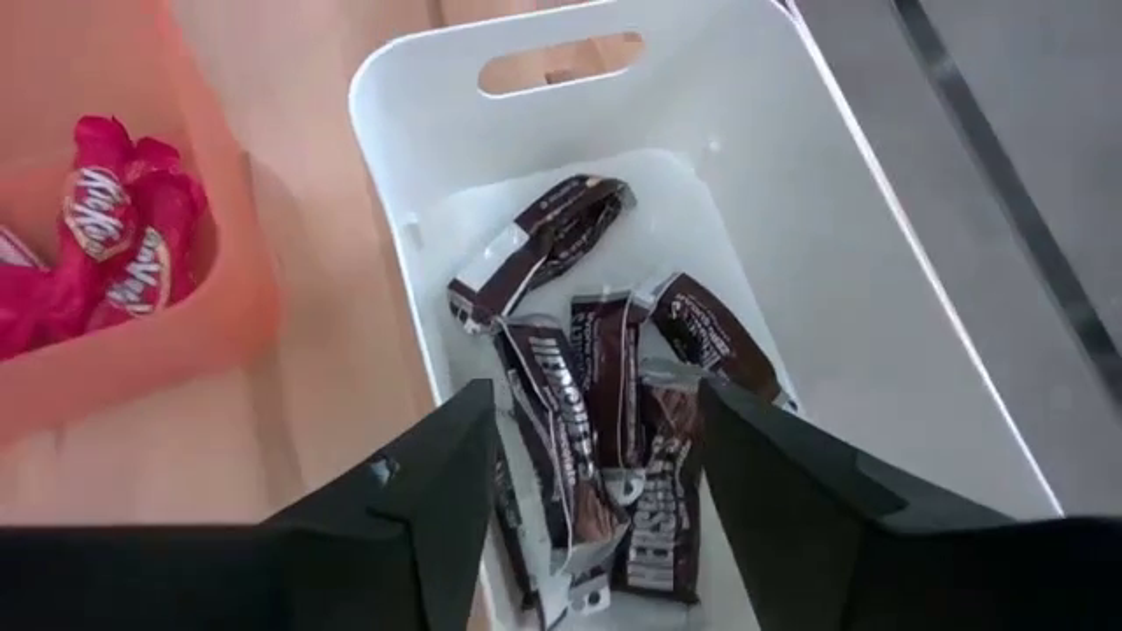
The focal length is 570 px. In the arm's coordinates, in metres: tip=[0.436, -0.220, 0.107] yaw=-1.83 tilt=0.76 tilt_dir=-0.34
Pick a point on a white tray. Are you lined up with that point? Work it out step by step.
White tray: pixel (861, 228)
Where the gripper would land if lowered vertically: (575, 462)
Gap right in the image ≈ 0.082 m
Gap up in the image ≈ 0.062 m
Image right, in the arm's axes = (cos(yaw), sin(yaw)) = (cos(-1.83), sin(-1.83)) = (-0.256, -0.967)
Image up, in the arm's axes = (-sin(yaw), cos(yaw)) = (0.967, -0.256)
Move = gap right · image right + gap up · image up = 0.082 · (-0.256, -0.967) + 0.062 · (0.967, -0.256) = (0.039, -0.095) m
New position = tip + move = (0.436, -0.220) + (0.039, -0.095) = (0.475, -0.315) m
Distance to move = √(0.039² + (-0.095)²) = 0.103 m
Lined up (within 0.02 m)? 0.103 ≥ 0.02, so no
